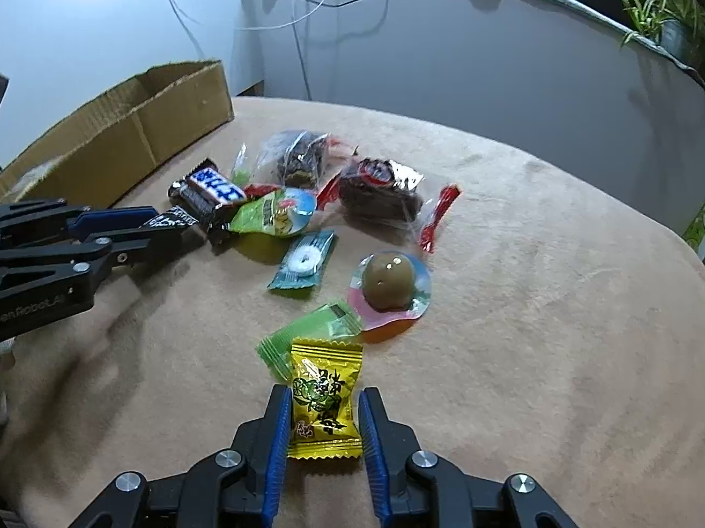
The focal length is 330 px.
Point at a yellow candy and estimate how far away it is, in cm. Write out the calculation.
Pixel: (326, 367)
Endpoints: (324, 457), (325, 340)
Size in the image = √((325 − 324)² + (457 − 340)²) = 117 px
Actual size ≈ 4.5 cm
Depth = focal length × actual size / size in the image = 330 × 4.5 / 117 = 12.7 cm
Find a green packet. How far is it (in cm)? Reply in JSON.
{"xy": [332, 321], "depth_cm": 15.2}
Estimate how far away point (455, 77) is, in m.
0.48
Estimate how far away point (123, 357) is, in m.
0.15
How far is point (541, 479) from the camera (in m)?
0.11
